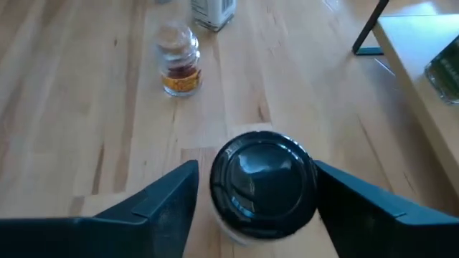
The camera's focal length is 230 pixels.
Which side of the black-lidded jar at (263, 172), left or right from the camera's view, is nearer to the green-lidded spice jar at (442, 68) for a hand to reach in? Right.
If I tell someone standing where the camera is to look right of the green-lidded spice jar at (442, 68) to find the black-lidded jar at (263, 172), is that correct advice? No.
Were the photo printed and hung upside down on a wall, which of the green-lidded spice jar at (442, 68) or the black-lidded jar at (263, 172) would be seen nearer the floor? The green-lidded spice jar.
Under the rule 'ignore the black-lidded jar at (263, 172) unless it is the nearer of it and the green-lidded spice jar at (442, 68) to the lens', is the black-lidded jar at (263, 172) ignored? No.
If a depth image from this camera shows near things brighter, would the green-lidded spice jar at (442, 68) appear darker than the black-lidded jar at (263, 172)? Yes.
